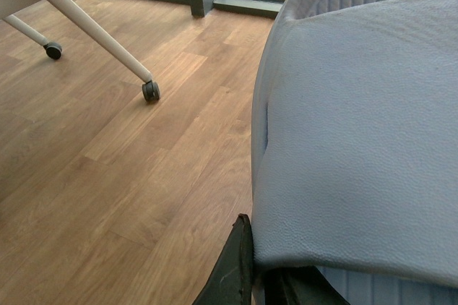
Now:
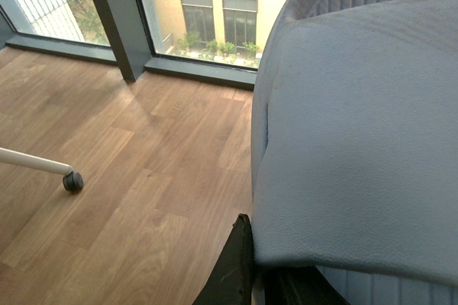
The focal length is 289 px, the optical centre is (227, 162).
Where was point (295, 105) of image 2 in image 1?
moved
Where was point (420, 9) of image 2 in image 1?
moved
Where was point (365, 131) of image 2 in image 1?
moved
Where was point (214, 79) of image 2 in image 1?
hidden
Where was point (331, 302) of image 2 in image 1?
on the gripper
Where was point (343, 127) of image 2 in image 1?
moved
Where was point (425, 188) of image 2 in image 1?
moved
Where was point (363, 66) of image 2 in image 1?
moved
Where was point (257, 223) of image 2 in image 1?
on the gripper
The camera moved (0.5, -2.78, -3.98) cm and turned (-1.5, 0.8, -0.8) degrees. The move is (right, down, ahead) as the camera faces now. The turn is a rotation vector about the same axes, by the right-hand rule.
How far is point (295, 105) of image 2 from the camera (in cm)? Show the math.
In image 1: it moved, so can't triangulate
Depth by eye ~ 9.0 cm
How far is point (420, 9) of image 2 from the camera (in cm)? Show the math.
In image 1: it moved, so can't triangulate
Depth by eye ~ 11.1 cm
